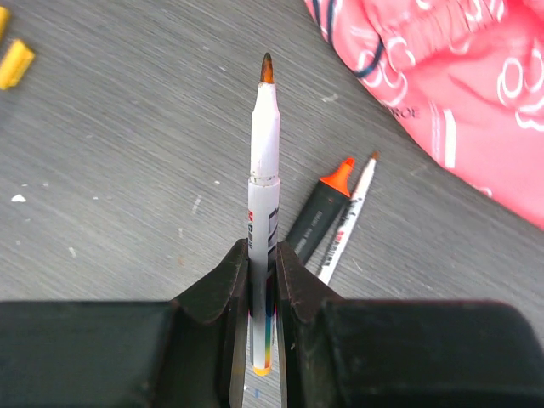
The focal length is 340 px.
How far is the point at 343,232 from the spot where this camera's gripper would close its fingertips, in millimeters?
126

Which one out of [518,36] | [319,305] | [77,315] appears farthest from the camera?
[518,36]

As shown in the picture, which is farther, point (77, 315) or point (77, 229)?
point (77, 229)

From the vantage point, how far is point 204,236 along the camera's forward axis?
27.4 cm

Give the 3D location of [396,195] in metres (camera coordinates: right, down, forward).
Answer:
(0.103, -0.009, 0.265)

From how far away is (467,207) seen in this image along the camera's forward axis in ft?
0.861

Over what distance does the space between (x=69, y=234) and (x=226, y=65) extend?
0.192 m

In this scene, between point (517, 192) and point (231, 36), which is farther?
point (231, 36)

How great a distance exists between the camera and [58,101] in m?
0.274

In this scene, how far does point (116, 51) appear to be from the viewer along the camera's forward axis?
270mm

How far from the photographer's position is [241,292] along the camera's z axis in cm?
9.4

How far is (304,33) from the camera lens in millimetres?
261

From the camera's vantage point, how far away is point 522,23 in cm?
21.5

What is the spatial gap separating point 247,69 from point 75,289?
0.233 m

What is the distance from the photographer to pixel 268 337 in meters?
0.133

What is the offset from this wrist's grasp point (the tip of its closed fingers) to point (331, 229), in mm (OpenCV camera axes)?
(54, 0, 118)

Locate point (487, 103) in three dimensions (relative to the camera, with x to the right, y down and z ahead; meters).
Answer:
(0.149, -0.071, 0.223)

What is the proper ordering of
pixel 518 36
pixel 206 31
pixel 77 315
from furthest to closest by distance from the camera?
1. pixel 206 31
2. pixel 518 36
3. pixel 77 315

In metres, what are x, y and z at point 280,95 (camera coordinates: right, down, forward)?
(0.010, -0.089, 0.265)

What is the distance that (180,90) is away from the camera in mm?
269

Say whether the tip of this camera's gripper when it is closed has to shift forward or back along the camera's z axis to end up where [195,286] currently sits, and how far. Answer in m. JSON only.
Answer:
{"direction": "back", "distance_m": 0.057}

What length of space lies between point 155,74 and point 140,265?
157mm

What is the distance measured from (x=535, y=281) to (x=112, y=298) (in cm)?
34.5

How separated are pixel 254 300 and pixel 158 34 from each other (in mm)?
240

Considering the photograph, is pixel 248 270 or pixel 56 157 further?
pixel 56 157

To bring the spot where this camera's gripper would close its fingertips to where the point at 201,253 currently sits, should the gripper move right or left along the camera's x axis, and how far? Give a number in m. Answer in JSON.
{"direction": "left", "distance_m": 0.052}
